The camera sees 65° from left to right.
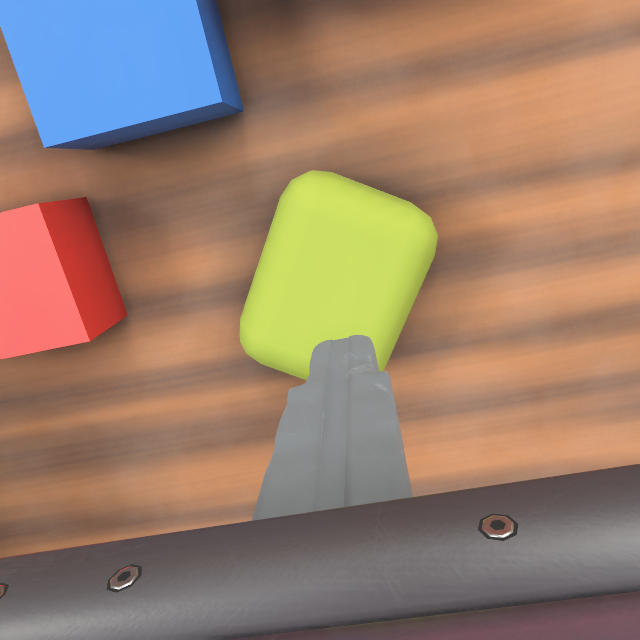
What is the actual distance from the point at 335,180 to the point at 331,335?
0.231 ft

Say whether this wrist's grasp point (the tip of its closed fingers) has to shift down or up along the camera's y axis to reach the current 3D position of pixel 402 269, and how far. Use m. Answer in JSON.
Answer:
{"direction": "up", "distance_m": 0.040}

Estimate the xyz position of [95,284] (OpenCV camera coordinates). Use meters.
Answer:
(-0.121, -0.019, 0.271)

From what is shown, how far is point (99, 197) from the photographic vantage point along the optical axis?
0.28 m

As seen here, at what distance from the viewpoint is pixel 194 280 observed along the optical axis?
290mm

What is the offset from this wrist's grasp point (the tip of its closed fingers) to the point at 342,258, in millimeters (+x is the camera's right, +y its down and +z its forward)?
(0, -45, 40)

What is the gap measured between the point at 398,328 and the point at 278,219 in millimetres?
76

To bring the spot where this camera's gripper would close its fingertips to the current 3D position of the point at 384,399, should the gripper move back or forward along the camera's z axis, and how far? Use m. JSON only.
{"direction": "back", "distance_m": 0.058}

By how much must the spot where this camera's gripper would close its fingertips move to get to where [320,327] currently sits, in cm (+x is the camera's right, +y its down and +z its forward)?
(-1.0, -1.4, 5.1)

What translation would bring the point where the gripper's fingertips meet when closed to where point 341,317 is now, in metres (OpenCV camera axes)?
(0.000, -0.019, 0.049)

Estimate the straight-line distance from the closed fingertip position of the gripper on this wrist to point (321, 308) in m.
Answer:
0.05

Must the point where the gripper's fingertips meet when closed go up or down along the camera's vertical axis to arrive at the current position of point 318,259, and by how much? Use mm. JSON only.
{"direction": "up", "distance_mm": 45}

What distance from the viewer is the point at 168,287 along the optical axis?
0.958 feet

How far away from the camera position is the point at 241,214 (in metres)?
0.28

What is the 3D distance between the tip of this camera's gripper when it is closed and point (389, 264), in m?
0.06

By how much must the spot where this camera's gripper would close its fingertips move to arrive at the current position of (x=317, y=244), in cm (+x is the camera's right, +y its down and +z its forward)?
(-1.1, -5.1, 3.9)

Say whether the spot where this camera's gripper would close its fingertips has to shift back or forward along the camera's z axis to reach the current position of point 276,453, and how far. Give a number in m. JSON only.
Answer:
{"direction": "back", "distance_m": 0.071}

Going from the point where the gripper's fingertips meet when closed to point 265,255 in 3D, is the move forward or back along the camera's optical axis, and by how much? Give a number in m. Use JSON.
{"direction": "forward", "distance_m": 0.051}

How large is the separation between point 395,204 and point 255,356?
0.323ft

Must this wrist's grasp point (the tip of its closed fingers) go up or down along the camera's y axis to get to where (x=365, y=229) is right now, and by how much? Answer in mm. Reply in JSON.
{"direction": "up", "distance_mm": 57}
